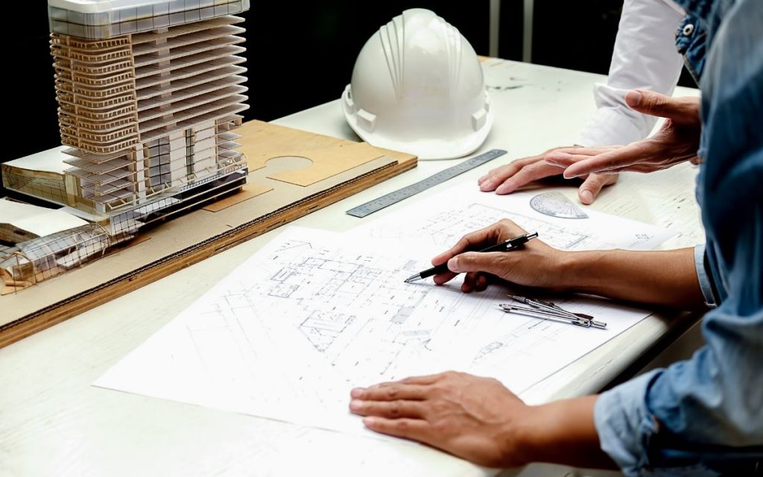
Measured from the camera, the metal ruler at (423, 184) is 1.74 meters away.
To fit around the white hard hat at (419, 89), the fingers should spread 0.22 meters.
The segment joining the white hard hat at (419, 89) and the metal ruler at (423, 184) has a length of 0.18 meters.
